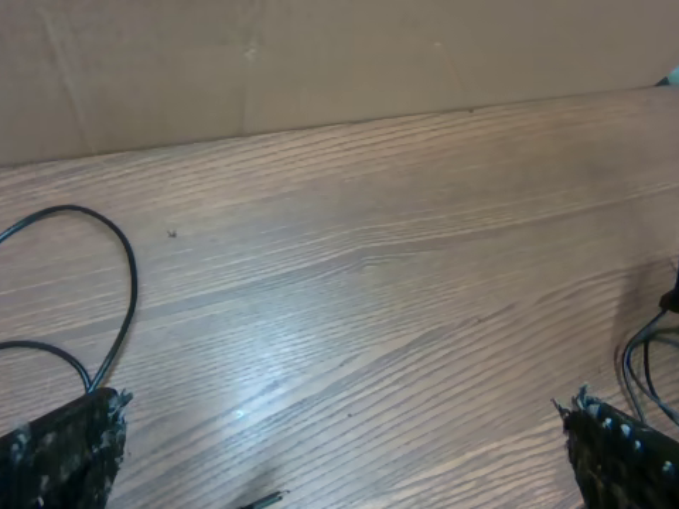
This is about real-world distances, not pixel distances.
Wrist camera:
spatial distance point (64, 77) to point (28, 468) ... 37.9 centimetres
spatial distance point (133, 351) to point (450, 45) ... 42.4 centimetres
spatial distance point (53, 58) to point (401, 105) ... 34.9 centimetres
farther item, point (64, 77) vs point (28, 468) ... point (64, 77)
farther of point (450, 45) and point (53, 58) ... point (450, 45)
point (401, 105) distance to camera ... 54.3 centimetres
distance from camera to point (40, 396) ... 36.8 centimetres
